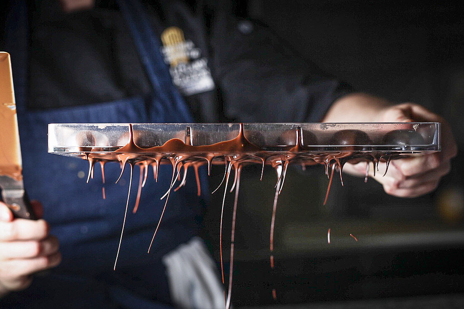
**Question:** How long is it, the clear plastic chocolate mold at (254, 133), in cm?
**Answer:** ~27.5 centimetres

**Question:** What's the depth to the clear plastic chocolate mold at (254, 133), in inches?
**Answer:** ~12.4 inches

